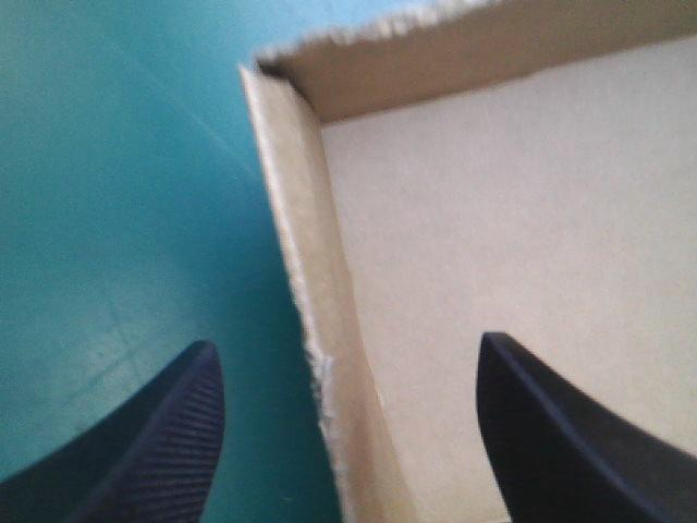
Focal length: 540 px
The left-right offset of the box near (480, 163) with respect to the end effector is 2.1 inches right.
The camera depth at the box is 8.3 inches.
